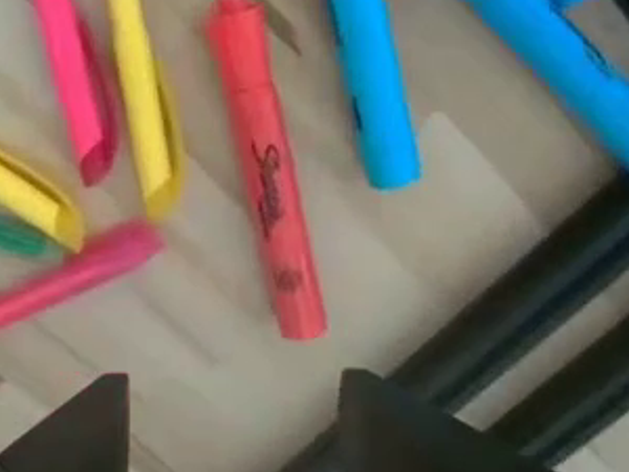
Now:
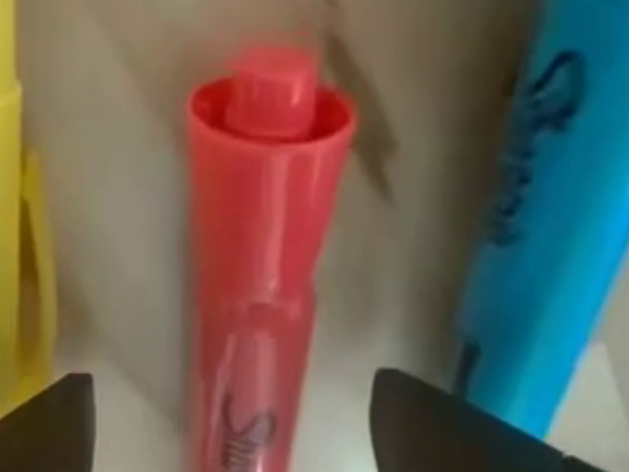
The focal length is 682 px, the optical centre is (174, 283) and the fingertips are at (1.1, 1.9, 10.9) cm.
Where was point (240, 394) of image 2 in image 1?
[256, 139]
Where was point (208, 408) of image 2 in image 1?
[246, 157]
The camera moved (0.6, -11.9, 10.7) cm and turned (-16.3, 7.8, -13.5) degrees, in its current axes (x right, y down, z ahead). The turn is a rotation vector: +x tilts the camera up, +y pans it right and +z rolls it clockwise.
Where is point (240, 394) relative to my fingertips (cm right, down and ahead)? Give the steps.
Same point in image 1: (256, 139)
Lens distortion: small
Without the rotation = (256, 139) rotated by (16.3, -7.8, 13.5) degrees = (225, -63)
Parallax in y = -63 - 394 = -457 px
Pixels from centre = -63 - 283 = -346 px
Depth = (focal length * move down - pixels from centre * move ahead) / parallax = (682 * (-11.9) - (-346) * 10.7) / (-457) = (-8115.8 - (-3702.2)) / (-457) = -4413.6 / (-457) = 9.7 cm
Right of the camera = (x - centre x) * depth / focal length = (240 - 174) * 9.7 / 682 = 0.9 cm
Down from the camera = (y - centre y) * depth / focal length = (394 - 283) * 9.7 / 682 = 1.6 cm
Offset = (right, down, depth) - fingertips = (0.9, 1.6, 9.7) - (1.1, 1.9, 10.9) = (-0.2, -0.3, -1.2) cm
Would closing now pinch that exact spot? yes
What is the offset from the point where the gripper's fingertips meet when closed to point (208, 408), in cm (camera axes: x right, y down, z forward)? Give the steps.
Same point in image 1: (246, 157)
Lens distortion: small
Without the rotation = (246, 157) rotated by (16.3, -7.8, 13.5) degrees = (210, -45)
Parallax in y = -45 - 408 = -453 px
Pixels from centre = -45 - 283 = -328 px
Depth = (focal length * move down - pixels from centre * move ahead) / parallax = (682 * (-11.9) - (-328) * 10.7) / (-453) = (-8115.8 - (-3509.6)) / (-453) = -4606.2 / (-453) = 10.2 cm
Right of the camera = (x - centre x) * depth / focal length = (208 - 174) * 10.2 / 682 = 0.5 cm
Down from the camera = (y - centre y) * depth / focal length = (408 - 283) * 10.2 / 682 = 1.9 cm
Offset = (right, down, depth) - fingertips = (0.5, 1.9, 10.2) - (1.1, 1.9, 10.9) = (-0.6, 0.0, -0.7) cm
Would closing now pinch that exact spot? yes
